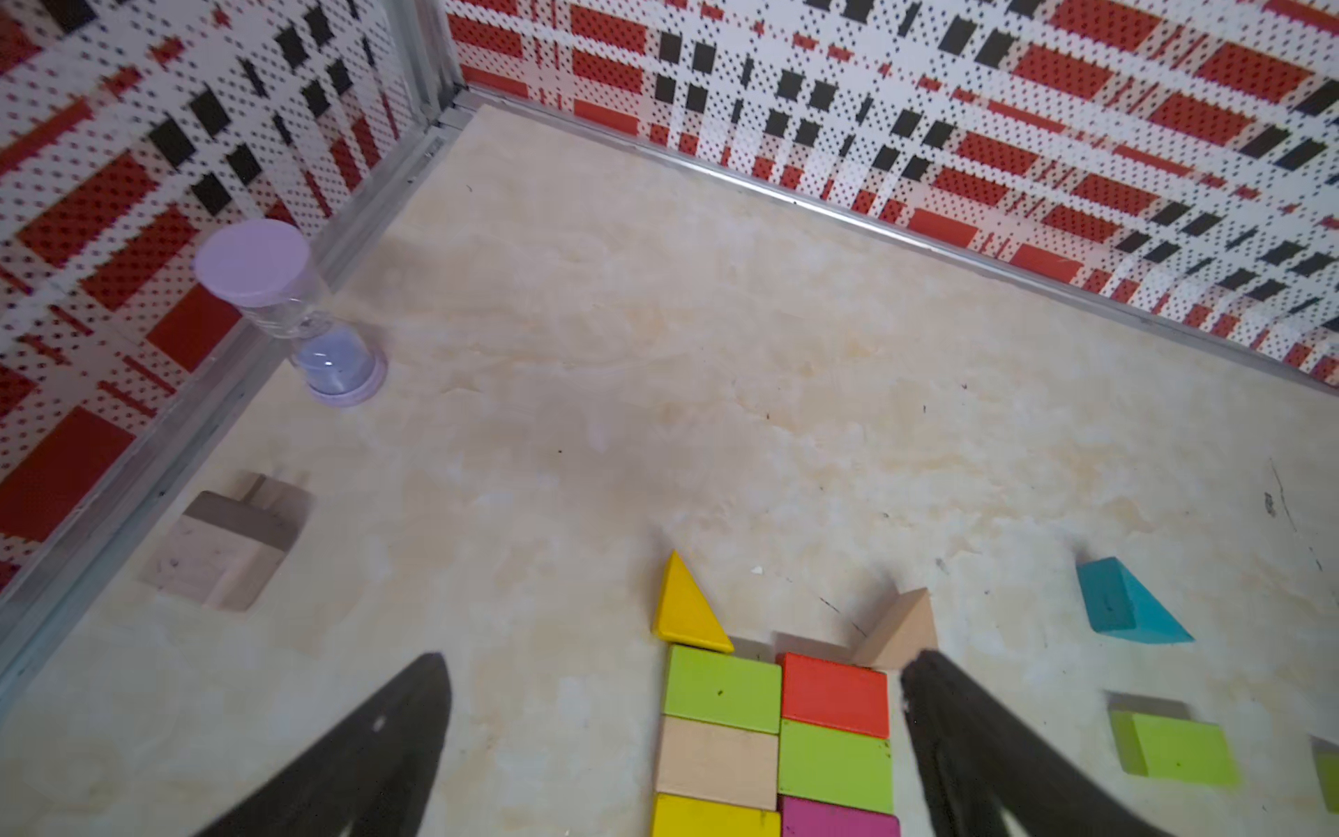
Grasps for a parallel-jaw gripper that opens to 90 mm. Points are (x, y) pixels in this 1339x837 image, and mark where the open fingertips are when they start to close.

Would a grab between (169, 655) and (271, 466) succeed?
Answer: Yes

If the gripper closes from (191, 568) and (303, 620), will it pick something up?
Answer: No

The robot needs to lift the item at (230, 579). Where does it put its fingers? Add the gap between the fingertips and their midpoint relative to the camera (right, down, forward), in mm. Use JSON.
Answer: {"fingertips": [[153, 527], [316, 579]], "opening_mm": 86, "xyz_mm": [-227, 67, 241]}

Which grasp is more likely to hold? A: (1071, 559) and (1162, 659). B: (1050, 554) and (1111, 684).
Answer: A

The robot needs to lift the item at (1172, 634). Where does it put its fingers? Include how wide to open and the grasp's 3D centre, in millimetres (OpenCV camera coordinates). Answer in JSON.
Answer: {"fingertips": [[1063, 550], [1168, 672]], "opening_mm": 83, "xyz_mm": [285, 120, 307]}

